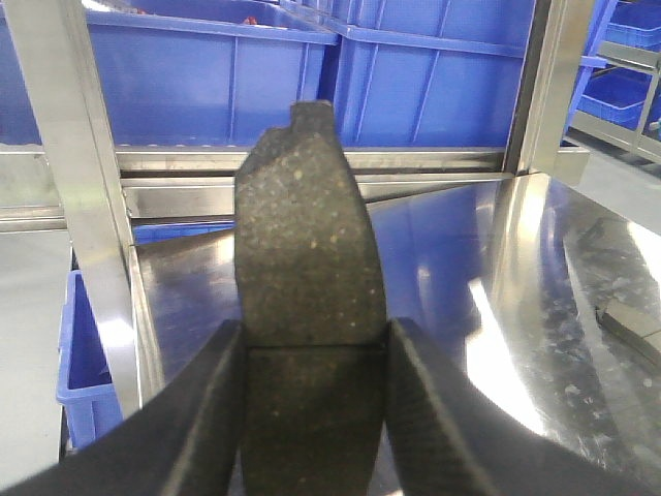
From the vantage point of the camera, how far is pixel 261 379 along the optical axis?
0.12m

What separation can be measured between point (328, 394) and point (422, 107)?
70.9 cm

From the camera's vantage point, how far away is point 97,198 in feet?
1.82

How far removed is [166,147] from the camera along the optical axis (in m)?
0.64

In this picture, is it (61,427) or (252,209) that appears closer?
(252,209)

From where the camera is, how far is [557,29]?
680 mm

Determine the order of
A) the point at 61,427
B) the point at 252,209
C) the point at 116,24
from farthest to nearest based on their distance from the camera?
the point at 61,427, the point at 116,24, the point at 252,209

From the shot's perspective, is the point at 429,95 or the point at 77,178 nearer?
the point at 77,178

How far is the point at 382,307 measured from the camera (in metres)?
0.12

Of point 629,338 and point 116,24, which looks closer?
point 629,338

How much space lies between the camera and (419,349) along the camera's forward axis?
10.2cm

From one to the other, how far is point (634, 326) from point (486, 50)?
45.1 cm

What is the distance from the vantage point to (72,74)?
49.2 centimetres

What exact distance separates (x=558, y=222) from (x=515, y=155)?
16.0 centimetres

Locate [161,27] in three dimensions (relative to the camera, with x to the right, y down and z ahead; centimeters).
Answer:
(-18.8, -23.9, 62.1)

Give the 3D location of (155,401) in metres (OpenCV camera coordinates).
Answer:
(-0.027, 0.029, 0.085)

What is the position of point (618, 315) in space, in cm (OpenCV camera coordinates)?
(27.9, 8.4, 47.7)

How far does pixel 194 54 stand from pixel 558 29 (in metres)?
0.48

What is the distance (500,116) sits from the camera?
2.729ft

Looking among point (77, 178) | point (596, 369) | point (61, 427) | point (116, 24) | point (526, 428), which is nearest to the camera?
point (526, 428)

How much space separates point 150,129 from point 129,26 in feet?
0.44

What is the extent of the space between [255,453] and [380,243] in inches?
19.63

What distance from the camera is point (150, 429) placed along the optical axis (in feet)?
0.24
